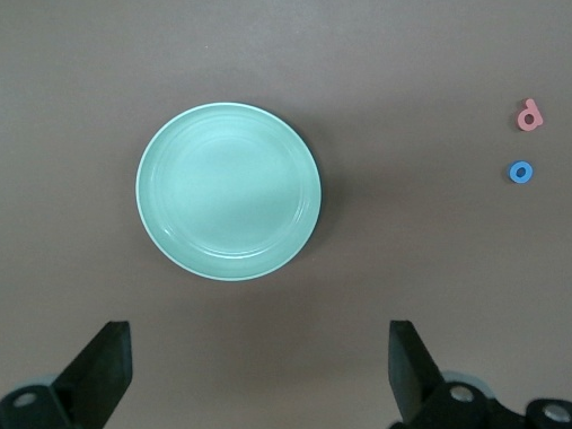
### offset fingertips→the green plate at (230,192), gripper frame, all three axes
5.5 cm to the left; 0.3 cm up; 32.6 cm forward

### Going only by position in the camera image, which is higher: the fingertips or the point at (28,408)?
the fingertips

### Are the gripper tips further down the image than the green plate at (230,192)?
yes

